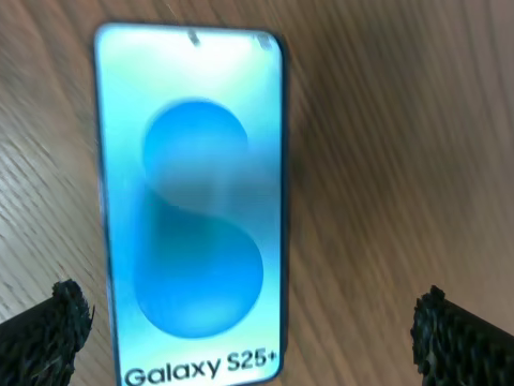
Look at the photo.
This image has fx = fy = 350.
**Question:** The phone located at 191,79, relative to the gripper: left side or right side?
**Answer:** It's left for the phone located at 191,79.

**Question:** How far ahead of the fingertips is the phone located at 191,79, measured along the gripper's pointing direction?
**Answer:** I'd say 2.9 inches.

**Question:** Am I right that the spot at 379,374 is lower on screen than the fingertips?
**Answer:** Yes.

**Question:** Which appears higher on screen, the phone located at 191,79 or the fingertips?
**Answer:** In the image, the phone located at 191,79 appears higher than the fingertips.

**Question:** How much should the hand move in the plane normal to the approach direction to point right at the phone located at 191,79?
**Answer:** Shift 0.9 inches to the left and 2.0 inches up.

